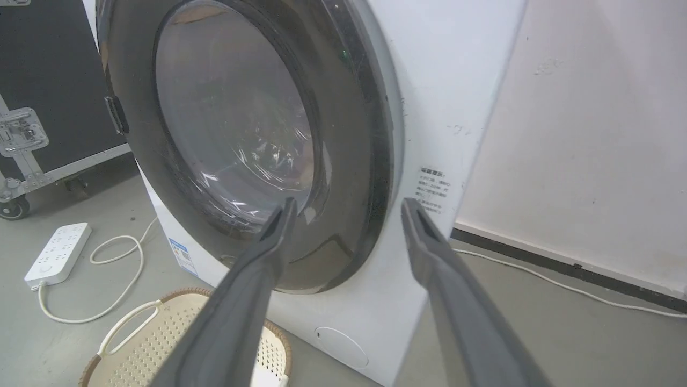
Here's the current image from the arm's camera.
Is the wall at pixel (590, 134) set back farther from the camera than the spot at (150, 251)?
no

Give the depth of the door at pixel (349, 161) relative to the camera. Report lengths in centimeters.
22.6 cm

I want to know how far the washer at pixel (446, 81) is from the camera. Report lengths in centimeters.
20.9 cm

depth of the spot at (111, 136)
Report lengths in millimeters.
981 mm

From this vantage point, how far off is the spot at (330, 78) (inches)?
8.0 in

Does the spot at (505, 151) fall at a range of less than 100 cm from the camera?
yes

